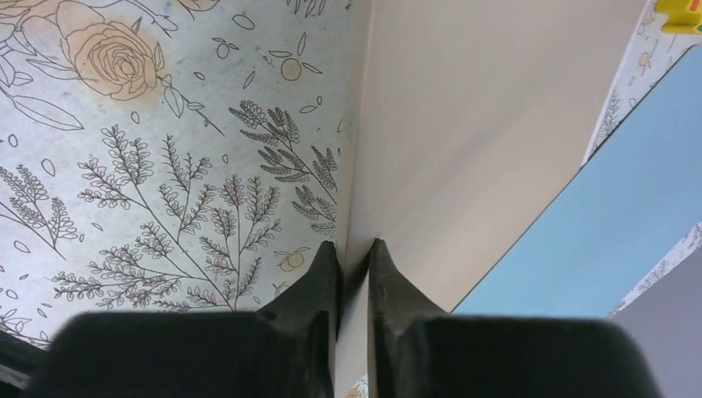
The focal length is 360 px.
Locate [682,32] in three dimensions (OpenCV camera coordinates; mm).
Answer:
(210, -109, 227)

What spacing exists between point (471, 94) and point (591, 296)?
28.5cm

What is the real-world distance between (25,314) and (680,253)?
1.832 ft

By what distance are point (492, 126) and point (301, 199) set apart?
0.380 ft

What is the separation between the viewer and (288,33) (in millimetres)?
148

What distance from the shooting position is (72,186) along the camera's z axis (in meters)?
0.141

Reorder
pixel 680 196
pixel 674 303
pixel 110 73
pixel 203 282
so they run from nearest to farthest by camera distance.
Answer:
pixel 110 73
pixel 203 282
pixel 680 196
pixel 674 303

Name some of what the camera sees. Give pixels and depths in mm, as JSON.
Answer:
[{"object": "thin tan folder", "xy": [471, 125], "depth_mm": 196}]

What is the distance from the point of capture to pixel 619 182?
0.946 feet

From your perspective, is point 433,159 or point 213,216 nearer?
point 213,216

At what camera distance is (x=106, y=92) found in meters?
0.133

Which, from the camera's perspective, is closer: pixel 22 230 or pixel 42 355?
pixel 22 230

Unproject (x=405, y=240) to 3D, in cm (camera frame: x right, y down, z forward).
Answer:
(3.0, 2.2, 20.9)

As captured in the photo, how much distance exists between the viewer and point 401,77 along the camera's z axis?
16.6 cm

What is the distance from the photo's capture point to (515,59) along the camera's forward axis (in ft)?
0.624

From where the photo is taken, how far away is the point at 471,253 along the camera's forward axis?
0.816ft

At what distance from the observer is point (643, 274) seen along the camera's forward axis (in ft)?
1.250

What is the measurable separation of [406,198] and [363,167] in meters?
0.035
